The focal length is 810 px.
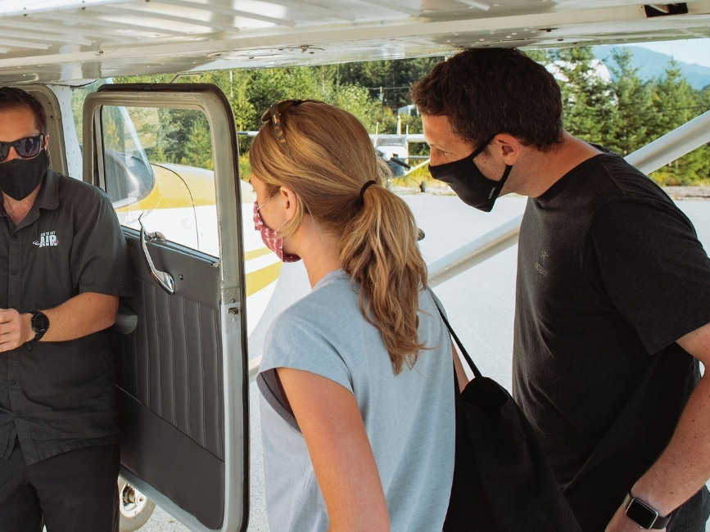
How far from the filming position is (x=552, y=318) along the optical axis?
1.98 metres

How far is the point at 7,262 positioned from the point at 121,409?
81 cm

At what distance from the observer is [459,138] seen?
198 centimetres

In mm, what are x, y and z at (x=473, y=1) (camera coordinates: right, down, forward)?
(212, -475, 1464)

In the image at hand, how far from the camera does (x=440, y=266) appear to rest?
3.42m

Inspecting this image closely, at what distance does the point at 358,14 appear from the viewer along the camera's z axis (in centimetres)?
156

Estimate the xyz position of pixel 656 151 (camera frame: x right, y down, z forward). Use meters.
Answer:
(1.10, -0.42, 3.01)

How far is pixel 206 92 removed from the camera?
7.49 feet

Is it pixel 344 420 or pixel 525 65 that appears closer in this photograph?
pixel 344 420

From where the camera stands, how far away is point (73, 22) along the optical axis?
1538 millimetres

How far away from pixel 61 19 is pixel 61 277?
1359 millimetres

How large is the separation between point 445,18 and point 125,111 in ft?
7.39

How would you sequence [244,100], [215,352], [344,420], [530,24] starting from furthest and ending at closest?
1. [244,100]
2. [215,352]
3. [530,24]
4. [344,420]

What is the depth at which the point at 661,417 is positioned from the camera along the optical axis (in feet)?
6.15

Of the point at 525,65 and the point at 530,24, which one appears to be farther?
the point at 525,65

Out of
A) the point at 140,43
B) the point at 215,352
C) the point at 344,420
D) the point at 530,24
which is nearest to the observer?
the point at 344,420

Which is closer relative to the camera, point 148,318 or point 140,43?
point 140,43

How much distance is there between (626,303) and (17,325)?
5.62ft

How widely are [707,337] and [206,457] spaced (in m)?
1.67

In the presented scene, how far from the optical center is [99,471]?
2.75m

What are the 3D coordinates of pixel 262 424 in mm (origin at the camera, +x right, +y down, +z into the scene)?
(-170, 291, 1479)

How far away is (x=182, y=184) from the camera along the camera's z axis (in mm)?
3101

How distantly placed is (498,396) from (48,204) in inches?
70.1
